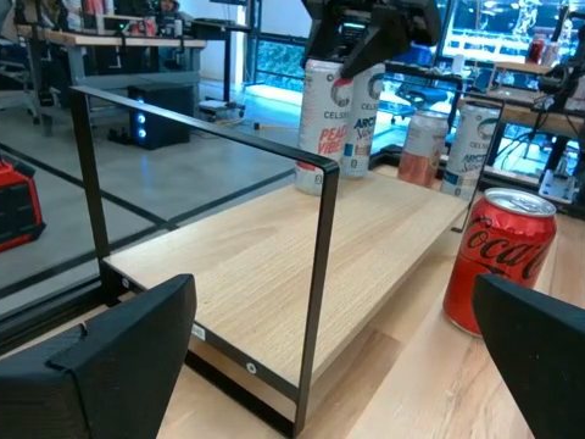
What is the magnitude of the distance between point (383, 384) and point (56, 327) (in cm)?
26.1

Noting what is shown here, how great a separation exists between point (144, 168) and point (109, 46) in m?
0.852

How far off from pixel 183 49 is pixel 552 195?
9.584 ft

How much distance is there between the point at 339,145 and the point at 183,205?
1.978 meters

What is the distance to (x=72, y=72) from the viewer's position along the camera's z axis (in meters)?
2.554

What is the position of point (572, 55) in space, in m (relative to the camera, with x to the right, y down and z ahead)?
(1.268, -0.743, 1.759)

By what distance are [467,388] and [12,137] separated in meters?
3.626

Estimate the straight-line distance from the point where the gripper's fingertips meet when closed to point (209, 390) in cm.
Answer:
21.2

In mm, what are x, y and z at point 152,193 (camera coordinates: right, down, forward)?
(-860, -161, 2448)

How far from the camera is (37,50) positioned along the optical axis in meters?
2.632

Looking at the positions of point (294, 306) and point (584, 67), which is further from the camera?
point (584, 67)

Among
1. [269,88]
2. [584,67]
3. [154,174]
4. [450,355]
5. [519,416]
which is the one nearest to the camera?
[519,416]

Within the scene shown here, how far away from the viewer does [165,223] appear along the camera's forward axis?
214.7 centimetres

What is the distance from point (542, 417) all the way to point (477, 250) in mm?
270

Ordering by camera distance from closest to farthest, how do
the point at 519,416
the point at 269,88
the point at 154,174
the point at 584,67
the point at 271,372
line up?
the point at 271,372 < the point at 519,416 < the point at 584,67 < the point at 154,174 < the point at 269,88

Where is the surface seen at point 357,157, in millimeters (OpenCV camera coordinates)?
(91, -85, 550)

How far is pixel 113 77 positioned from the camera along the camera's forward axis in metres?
2.724

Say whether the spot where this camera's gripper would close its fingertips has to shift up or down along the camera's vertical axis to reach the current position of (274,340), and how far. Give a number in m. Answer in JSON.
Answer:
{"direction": "down", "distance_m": 0.062}

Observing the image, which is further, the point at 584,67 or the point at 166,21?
the point at 166,21

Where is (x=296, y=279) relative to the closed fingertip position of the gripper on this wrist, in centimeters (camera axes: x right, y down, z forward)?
(-0.8, 3.1, 22.5)

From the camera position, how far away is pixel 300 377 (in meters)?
0.231

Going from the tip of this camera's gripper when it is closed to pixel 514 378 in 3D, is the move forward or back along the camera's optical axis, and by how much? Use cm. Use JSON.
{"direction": "back", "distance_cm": 2.1}

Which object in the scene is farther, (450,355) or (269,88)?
(269,88)

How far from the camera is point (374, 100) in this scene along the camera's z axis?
1.691 ft

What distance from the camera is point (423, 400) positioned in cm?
29.1

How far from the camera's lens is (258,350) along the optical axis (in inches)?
10.17

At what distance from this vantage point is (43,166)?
2602mm
